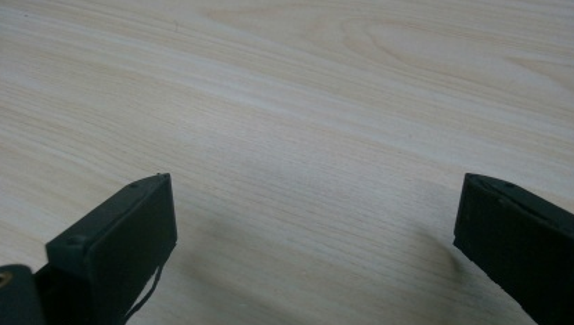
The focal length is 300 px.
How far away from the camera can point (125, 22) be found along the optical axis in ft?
0.549

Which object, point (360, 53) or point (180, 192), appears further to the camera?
point (360, 53)

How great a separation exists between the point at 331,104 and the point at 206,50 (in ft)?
0.234

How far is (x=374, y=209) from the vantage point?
10.9 cm

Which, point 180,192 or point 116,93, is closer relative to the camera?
point 180,192

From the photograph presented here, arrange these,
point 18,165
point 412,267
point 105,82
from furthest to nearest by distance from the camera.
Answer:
point 105,82 > point 18,165 > point 412,267

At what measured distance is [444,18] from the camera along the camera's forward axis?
161 mm

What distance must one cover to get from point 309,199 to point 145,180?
5.8 cm

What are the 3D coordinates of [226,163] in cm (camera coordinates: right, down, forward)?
(-2.4, 0.1, 12.1)

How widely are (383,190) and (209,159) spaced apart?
0.069 metres

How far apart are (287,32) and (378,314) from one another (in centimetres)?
13.7

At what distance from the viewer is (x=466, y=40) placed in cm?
15.2

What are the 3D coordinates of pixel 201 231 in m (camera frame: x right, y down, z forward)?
(-0.031, 0.025, 0.107)

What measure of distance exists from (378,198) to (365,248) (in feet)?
0.064

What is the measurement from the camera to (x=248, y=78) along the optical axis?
0.143 meters

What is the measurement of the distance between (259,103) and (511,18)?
14.4cm

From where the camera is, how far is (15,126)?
0.435 feet

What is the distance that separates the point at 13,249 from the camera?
0.345ft

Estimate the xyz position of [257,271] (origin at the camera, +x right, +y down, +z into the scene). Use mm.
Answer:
(-10, 36, 100)

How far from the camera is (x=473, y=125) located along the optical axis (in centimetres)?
12.6

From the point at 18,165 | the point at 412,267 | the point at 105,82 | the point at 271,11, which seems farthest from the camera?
the point at 271,11

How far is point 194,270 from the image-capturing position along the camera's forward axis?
10.1 cm

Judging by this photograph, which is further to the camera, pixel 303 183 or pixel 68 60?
pixel 68 60
